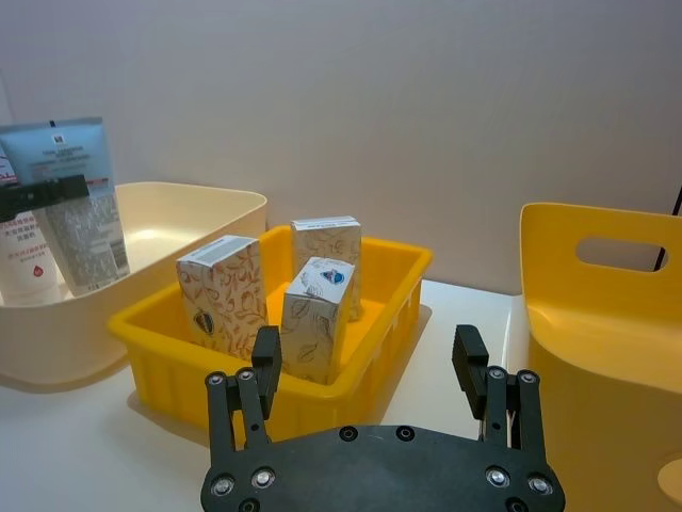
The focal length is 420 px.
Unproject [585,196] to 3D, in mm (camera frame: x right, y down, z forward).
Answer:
(248, -60, 425)

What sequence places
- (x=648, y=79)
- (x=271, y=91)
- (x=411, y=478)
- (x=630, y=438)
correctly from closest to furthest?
(x=411, y=478), (x=630, y=438), (x=648, y=79), (x=271, y=91)

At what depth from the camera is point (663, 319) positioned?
0.413 m

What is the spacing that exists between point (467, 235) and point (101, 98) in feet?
1.896

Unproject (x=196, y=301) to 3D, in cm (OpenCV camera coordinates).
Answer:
(-11.0, 3.4, 31.4)

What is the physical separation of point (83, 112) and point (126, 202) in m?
0.181

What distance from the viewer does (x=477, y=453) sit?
0.113 m

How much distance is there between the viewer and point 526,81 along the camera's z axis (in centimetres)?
40.9

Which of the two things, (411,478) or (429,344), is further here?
(429,344)

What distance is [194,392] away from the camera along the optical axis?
273 millimetres

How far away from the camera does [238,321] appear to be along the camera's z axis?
333 mm

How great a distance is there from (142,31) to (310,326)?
1.714 ft

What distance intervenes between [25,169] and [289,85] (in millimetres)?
294

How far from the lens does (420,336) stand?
0.408 m

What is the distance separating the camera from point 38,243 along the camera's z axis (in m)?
0.411

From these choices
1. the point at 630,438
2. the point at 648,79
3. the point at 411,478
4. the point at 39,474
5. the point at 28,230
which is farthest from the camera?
the point at 28,230

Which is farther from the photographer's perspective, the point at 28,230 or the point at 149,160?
the point at 149,160

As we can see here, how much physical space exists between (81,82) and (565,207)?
70.1 centimetres

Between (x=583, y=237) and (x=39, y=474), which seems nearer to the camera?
(x=39, y=474)

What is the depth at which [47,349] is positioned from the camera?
0.307 meters

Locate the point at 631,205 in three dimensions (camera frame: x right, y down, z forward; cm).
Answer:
(28.7, -5.0, 41.2)

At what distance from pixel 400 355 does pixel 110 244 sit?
0.281 meters

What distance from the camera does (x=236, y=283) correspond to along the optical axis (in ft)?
1.068
